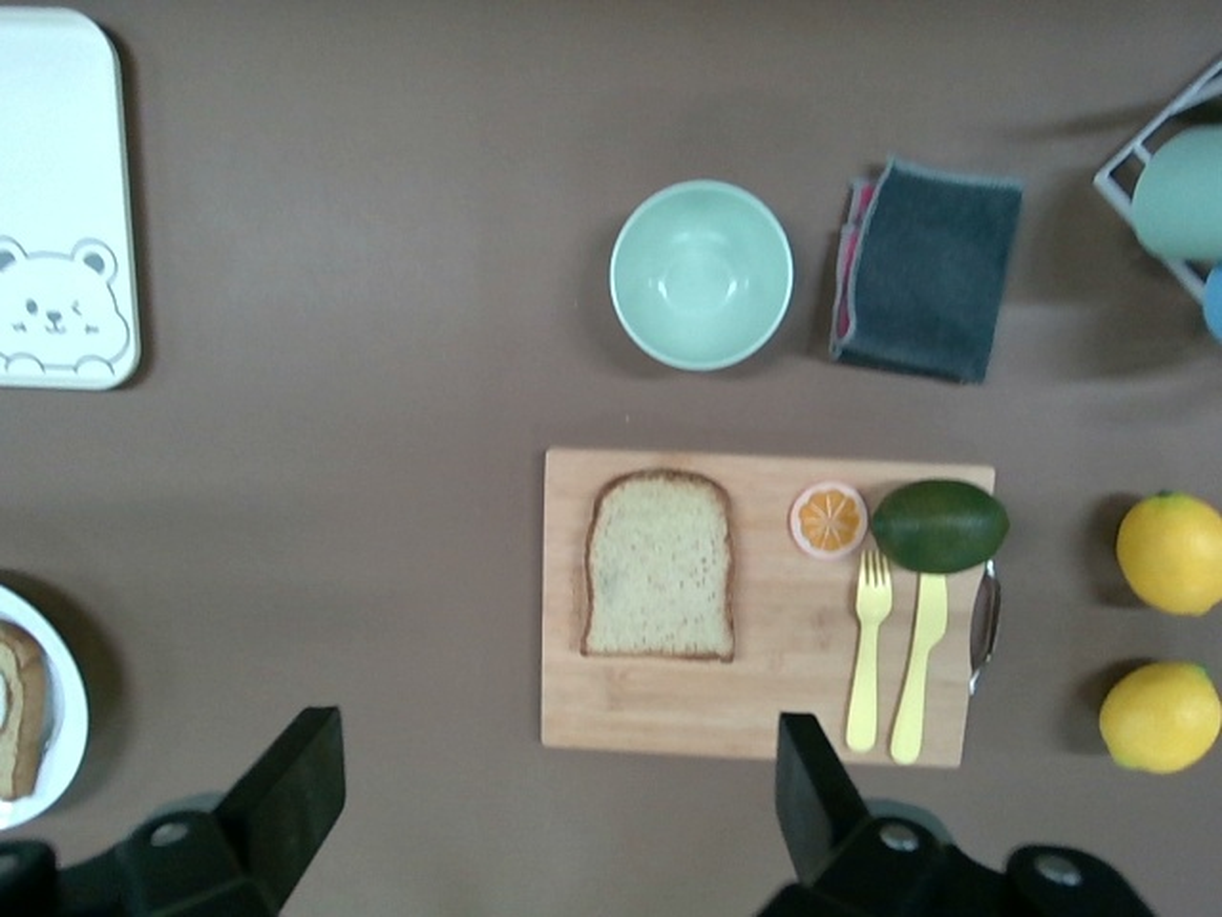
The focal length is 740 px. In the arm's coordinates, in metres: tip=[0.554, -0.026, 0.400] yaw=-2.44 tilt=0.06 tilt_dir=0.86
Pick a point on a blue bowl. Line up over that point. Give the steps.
Blue bowl: pixel (701, 258)
Spot straight below the gripper: (629, 476)
Gap right in the picture ≈ 0.053 m
Gap up in the picture ≈ 0.156 m
Picture right, in the arm's axes = (cos(yaw), sin(yaw)) = (cos(-2.44), sin(-2.44)) = (-0.764, -0.645)
Picture up, in the arm's axes = (-sin(yaw), cos(yaw)) = (0.645, -0.764)
Move = gap right × picture right + gap up × picture up = 0.053 × (-0.764, -0.645) + 0.156 × (0.645, -0.764) = (0.060, -0.153) m
Target = tip + move = (0.554, -0.026) + (0.060, -0.153) = (0.614, -0.179) m
Length of the move = √(0.060² + (-0.153)²) = 0.164 m
Lined up before the move (within 0.02 m)? 0.164 ≥ 0.02, so no
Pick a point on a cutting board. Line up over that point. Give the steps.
Cutting board: pixel (795, 625)
Spot straight below the gripper: (629, 476)
Gap right in the picture ≈ 0.125 m
Gap up in the picture ≈ -0.115 m
Picture right, in the arm's axes = (cos(yaw), sin(yaw)) = (cos(-2.44), sin(-2.44)) = (-0.764, -0.645)
Picture up, in the arm's axes = (-sin(yaw), cos(yaw)) = (0.645, -0.764)
Move = gap right × picture right + gap up × picture up = 0.125 × (-0.764, -0.645) + (-0.115) × (0.645, -0.764) = (-0.170, 0.007) m
Target = tip + move = (0.554, -0.026) + (-0.170, 0.007) = (0.384, -0.019) m
Length of the move = √((-0.170)² + 0.007²) = 0.170 m
Lined up before the move (within 0.02 m)? 0.170 ≥ 0.02, so no
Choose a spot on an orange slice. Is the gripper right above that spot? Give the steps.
Orange slice: pixel (829, 516)
Spot straight below the gripper: (629, 476)
Gap right in the picture ≈ 0.147 m
Gap up in the picture ≈ -0.030 m
Picture right, in the arm's axes = (cos(yaw), sin(yaw)) = (cos(-2.44), sin(-2.44)) = (-0.764, -0.645)
Picture up, in the arm's axes = (-sin(yaw), cos(yaw)) = (0.645, -0.764)
Move = gap right × picture right + gap up × picture up = 0.147 × (-0.764, -0.645) + (-0.030) × (0.645, -0.764) = (-0.132, -0.072) m
Target = tip + move = (0.554, -0.026) + (-0.132, -0.072) = (0.422, -0.098) m
Length of the move = √((-0.132)² + (-0.072)²) = 0.150 m
Lined up (within 0.02 m)? 0.150 ≥ 0.02, so no
